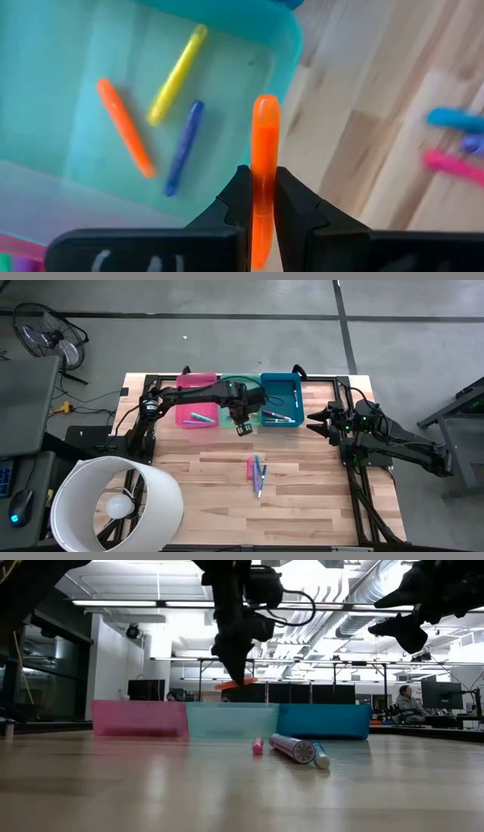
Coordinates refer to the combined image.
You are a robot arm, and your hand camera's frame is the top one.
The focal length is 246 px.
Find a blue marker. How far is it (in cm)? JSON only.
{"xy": [183, 145], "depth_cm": 19.9}
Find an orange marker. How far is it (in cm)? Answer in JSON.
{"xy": [264, 144], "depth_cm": 8.8}
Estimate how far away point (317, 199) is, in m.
0.075
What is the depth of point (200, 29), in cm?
18.7
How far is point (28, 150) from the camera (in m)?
0.211
